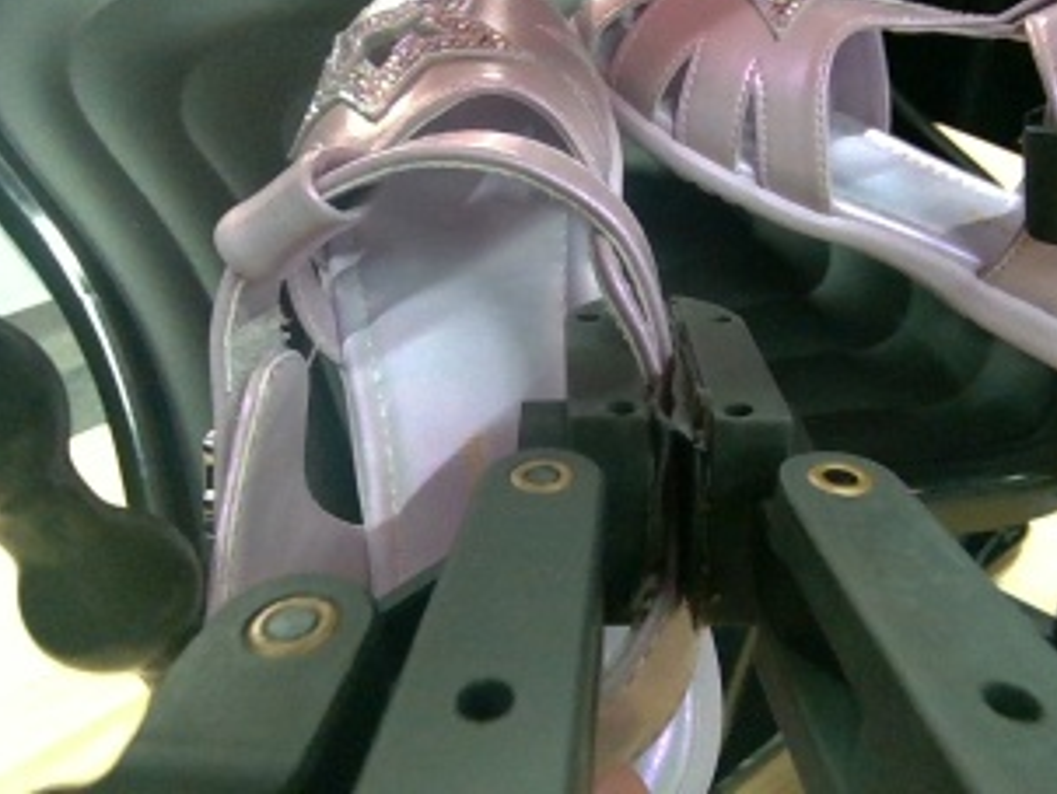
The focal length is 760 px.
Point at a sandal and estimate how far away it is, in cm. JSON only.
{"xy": [442, 225], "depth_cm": 13.1}
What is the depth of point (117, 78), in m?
0.21
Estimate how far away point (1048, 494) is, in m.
0.21
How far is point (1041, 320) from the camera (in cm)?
17.1
